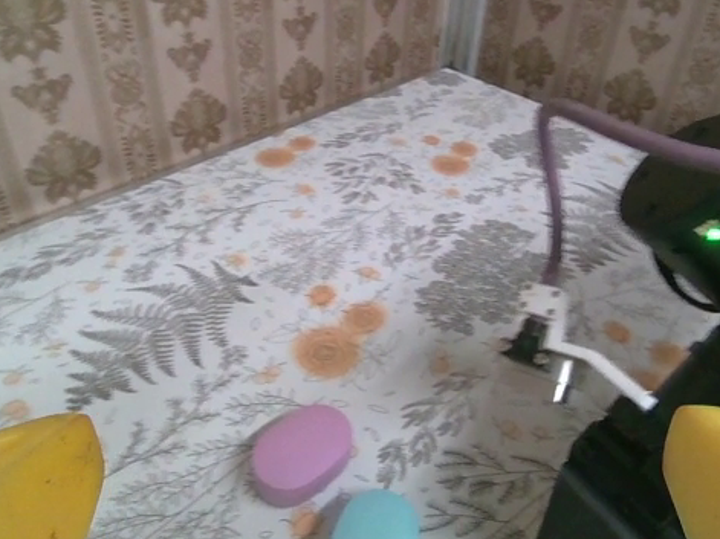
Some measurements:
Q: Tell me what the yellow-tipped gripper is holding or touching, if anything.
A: Nothing that can be seen
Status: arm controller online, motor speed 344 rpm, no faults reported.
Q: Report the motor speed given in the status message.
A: 344 rpm
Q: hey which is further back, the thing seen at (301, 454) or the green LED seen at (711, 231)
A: The thing seen at (301, 454).
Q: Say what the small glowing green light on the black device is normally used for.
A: A light like that normally shows that a device is powered on or what state it is in.
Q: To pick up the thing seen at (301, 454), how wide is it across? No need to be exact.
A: 59 mm.
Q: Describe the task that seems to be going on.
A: It's not clear, but the robot may be about to pick up one of the small rounded objects on the table.
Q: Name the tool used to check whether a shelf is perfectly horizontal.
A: A spirit level
